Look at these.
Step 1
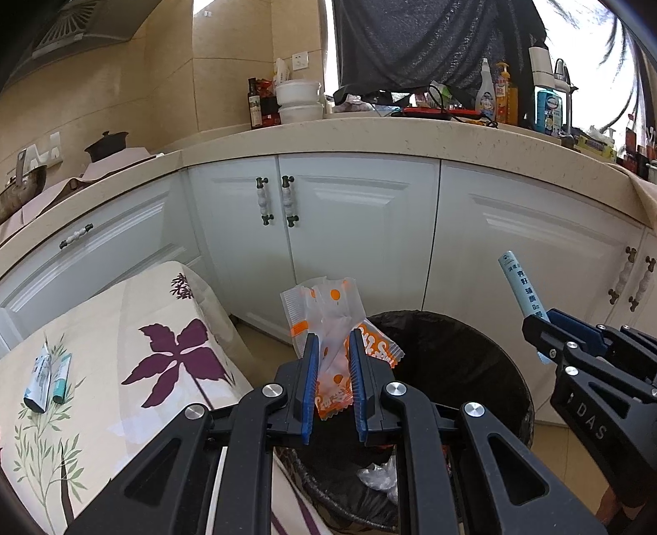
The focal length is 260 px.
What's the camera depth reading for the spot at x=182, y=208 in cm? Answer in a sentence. The camera is separated from the spot at x=182, y=208 by 72.7 centimeters.
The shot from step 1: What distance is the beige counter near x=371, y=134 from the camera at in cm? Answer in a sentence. The range from the camera to the beige counter near x=371, y=134 is 37.2 centimeters.
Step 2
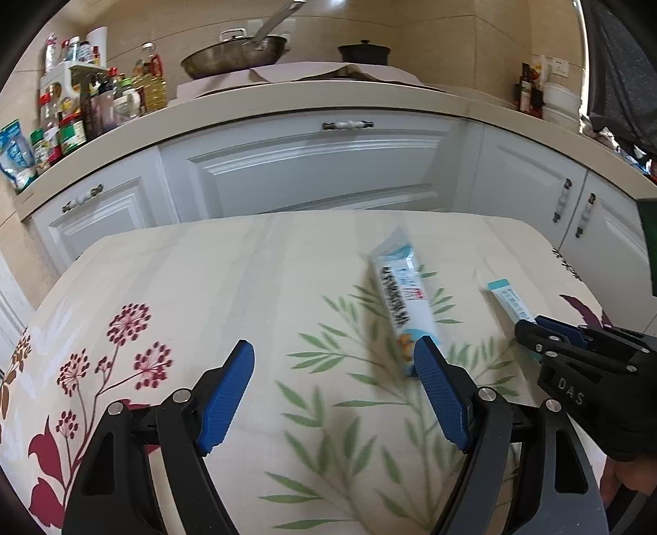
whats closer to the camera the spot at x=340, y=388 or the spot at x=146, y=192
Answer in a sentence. Of the spot at x=340, y=388 and the spot at x=146, y=192, nearest the camera position is the spot at x=340, y=388.
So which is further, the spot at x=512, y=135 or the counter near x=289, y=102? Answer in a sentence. Between the spot at x=512, y=135 and the counter near x=289, y=102, the greater distance from the camera belongs to the spot at x=512, y=135.
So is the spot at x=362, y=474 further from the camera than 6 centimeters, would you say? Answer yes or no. yes
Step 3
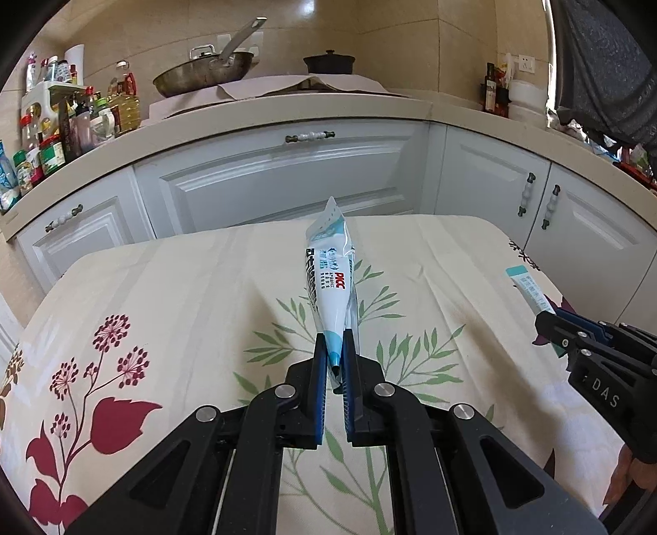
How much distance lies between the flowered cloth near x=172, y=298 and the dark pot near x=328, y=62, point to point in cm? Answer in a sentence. The dark pot near x=328, y=62 lies at a distance from the flowered cloth near x=172, y=298 of about 85.3 centimeters.
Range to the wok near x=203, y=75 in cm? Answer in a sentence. Along the camera's viewing axis, the wok near x=203, y=75 is 47.0 centimeters out.
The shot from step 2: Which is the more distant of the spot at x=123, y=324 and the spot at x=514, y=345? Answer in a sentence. Looking at the spot at x=123, y=324 and the spot at x=514, y=345, the one further back is the spot at x=123, y=324.
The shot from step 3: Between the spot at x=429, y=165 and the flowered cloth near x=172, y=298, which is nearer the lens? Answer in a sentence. Of the flowered cloth near x=172, y=298 and the spot at x=429, y=165, the one in front from the camera's view is the flowered cloth near x=172, y=298.
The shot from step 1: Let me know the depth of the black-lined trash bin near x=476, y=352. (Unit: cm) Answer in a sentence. The black-lined trash bin near x=476, y=352 has a depth from the camera of 27.9 centimeters.
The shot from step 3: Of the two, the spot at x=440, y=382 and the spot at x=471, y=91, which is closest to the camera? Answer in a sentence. Between the spot at x=440, y=382 and the spot at x=471, y=91, the lens is nearest to the spot at x=440, y=382.
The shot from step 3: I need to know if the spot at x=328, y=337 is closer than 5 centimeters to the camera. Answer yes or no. no
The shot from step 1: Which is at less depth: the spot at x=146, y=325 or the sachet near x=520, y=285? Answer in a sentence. Measured from the camera, the closer of the spot at x=146, y=325 and the sachet near x=520, y=285 is the sachet near x=520, y=285.
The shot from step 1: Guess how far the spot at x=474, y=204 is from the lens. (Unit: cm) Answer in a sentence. The range from the camera to the spot at x=474, y=204 is 36.3 centimeters.
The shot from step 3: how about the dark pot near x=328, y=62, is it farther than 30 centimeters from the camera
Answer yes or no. yes
